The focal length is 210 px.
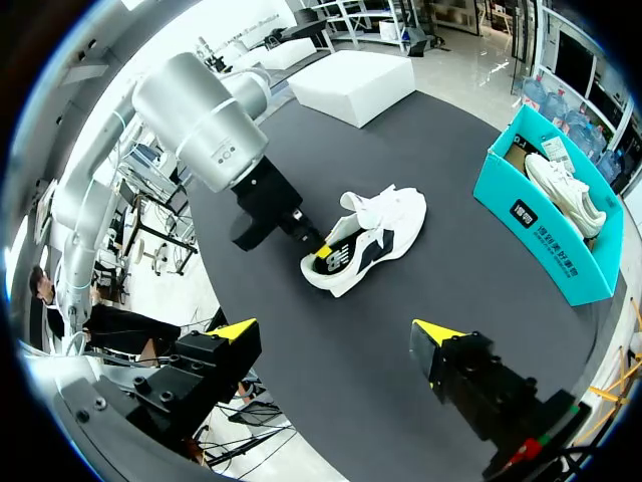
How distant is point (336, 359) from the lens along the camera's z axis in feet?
1.302

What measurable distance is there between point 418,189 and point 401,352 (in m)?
0.365

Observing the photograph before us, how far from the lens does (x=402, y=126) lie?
54.0cm

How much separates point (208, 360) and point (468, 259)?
0.453 m

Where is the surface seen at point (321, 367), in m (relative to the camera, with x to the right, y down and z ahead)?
(-0.031, 0.258, 0.400)

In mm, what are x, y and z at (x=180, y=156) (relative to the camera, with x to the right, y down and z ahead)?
(-174, -101, 171)

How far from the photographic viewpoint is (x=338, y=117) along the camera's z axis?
62.7 cm

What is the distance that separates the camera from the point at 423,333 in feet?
0.311

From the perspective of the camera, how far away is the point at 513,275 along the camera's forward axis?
1.077 feet

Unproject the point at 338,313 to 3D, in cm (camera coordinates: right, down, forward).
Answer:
(0.6, 14.1, 42.9)

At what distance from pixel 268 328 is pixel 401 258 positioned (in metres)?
0.352

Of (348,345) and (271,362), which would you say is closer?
(348,345)

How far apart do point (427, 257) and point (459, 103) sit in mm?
573

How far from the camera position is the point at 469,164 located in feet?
1.430

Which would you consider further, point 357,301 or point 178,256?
point 178,256

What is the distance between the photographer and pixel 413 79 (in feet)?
1.752

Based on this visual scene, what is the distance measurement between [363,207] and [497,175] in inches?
10.99

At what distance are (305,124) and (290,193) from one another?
22.73 inches

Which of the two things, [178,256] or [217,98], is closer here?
[217,98]

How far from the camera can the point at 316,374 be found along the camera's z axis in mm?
398

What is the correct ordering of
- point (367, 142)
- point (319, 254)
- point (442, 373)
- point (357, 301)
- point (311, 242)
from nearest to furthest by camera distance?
point (442, 373) < point (311, 242) < point (319, 254) < point (357, 301) < point (367, 142)

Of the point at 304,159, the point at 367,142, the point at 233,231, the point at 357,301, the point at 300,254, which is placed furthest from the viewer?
the point at 304,159

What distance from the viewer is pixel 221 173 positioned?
0.194 metres
